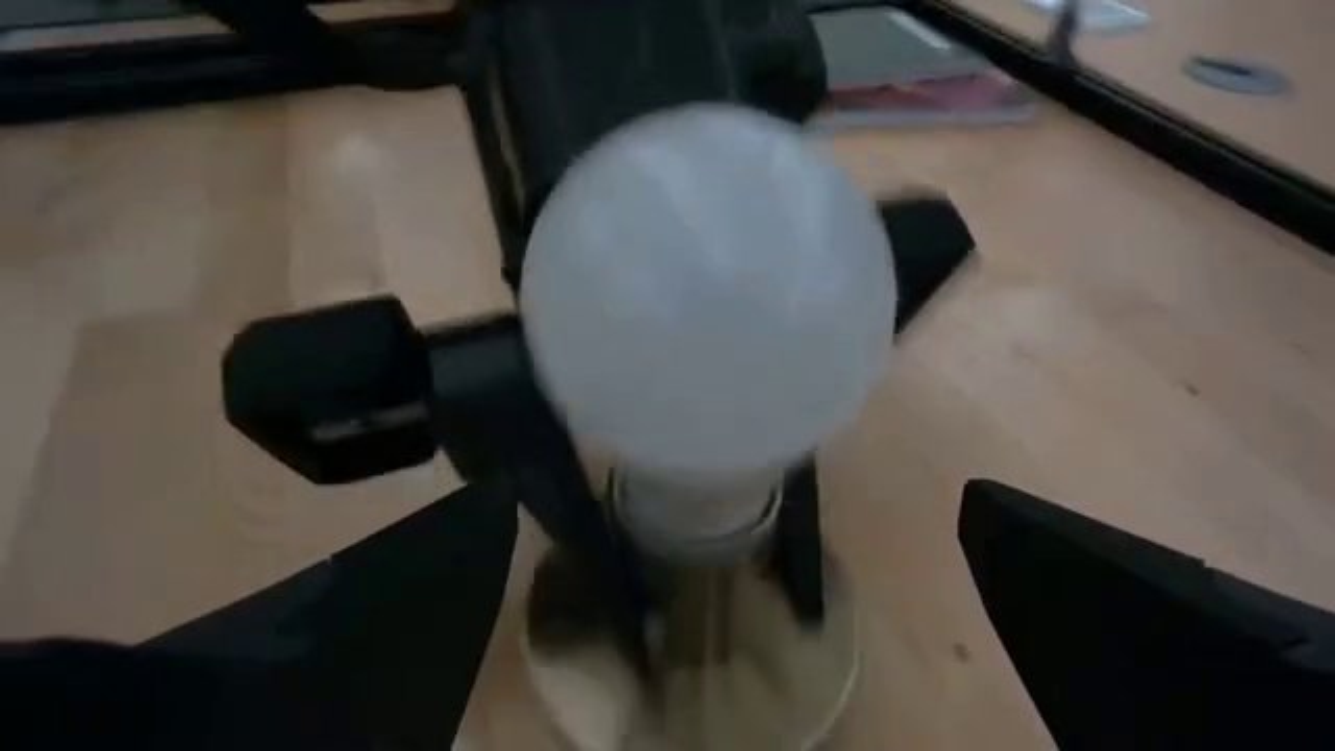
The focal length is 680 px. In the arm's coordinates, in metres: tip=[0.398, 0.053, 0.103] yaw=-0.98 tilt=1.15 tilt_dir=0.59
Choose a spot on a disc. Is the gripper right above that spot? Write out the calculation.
Disc: pixel (747, 687)
Spot straight below the gripper: (717, 702)
Gap right in the image ~ 0.008 m
Gap up in the image ~ 0.004 m
Image right, in the arm's axes = (cos(yaw), sin(yaw)) = (cos(-0.98), sin(-0.98)) = (0.557, -0.830)
Image up, in the arm's axes = (-sin(yaw), cos(yaw)) = (0.830, 0.557)
Move = gap right * image right + gap up * image up = 0.008 * (0.557, -0.830) + 0.004 * (0.830, 0.557) = (0.008, -0.004) m
Target = tip + move = (0.398, 0.053) + (0.008, -0.004) = (0.406, 0.049) m
Distance to move = sqrt(0.008**2 + (-0.004)**2) = 0.009 m
Lined up (within 0.02 m)? 0.009 < 0.02, so yes
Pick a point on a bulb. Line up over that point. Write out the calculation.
Bulb: pixel (706, 299)
Spot straight below the gripper: (717, 702)
Gap right in the image ~ -0.006 m
Gap up in the image ~ 0.003 m
Image right, in the arm's axes = (cos(yaw), sin(yaw)) = (cos(-0.98), sin(-0.98)) = (0.557, -0.830)
Image up, in the arm's axes = (-sin(yaw), cos(yaw)) = (0.830, 0.557)
Move = gap right * image right + gap up * image up = -0.006 * (0.557, -0.830) + 0.003 * (0.830, 0.557) = (-0.001, 0.007) m
Target = tip + move = (0.398, 0.053) + (-0.001, 0.007) = (0.397, 0.060) m
Distance to move = sqrt((-0.001)**2 + 0.007**2) = 0.007 m
Lined up before the move (within 0.02 m)? 0.007 < 0.02, so yes
